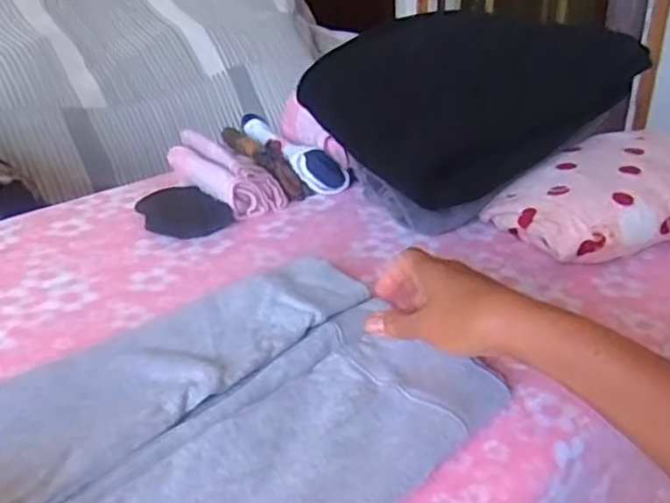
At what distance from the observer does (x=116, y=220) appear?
72.3 centimetres

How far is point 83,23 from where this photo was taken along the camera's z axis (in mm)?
1605

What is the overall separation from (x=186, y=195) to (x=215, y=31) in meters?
1.107

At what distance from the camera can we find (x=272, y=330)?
50.7 cm

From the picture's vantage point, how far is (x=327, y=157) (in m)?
0.768

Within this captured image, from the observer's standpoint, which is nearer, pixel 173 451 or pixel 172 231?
pixel 173 451

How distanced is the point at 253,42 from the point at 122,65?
396 mm

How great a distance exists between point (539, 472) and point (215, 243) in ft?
1.321

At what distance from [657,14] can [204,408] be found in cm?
242.0

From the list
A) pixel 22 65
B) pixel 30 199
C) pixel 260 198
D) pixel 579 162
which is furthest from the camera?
pixel 22 65

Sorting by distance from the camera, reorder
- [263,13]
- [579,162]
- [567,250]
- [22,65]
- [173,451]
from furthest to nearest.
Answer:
[263,13], [22,65], [579,162], [567,250], [173,451]

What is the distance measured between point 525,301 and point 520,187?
10.53 inches

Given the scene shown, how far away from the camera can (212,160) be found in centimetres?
71.5

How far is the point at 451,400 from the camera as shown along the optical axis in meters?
0.415

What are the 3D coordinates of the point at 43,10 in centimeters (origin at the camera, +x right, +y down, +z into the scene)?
(-69.4, -57.3, 159.4)

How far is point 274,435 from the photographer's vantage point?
407 mm

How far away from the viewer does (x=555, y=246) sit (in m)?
0.575

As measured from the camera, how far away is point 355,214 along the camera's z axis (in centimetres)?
73.8

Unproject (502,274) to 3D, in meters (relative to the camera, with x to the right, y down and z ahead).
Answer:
(0.157, 0.022, 0.610)

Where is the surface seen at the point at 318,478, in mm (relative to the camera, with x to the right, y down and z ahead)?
(-9, 128, 371)

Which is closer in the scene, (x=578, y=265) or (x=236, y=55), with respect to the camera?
(x=578, y=265)

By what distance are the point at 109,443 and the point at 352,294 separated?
22.2 cm

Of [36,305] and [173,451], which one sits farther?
[36,305]
